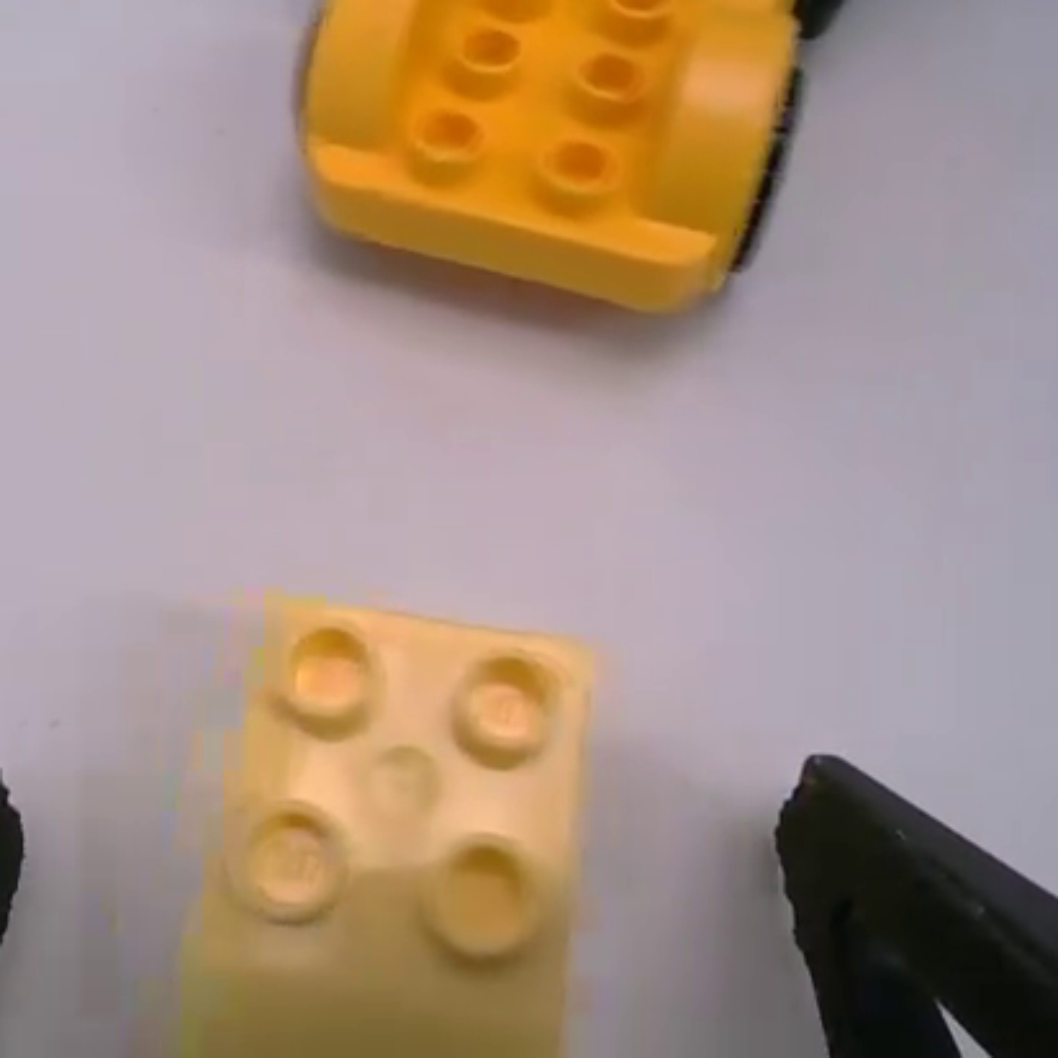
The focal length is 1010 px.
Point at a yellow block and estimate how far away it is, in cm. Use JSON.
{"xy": [386, 902], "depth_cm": 8.2}
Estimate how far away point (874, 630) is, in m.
0.12
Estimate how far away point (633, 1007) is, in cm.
9.7
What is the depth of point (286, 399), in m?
0.13
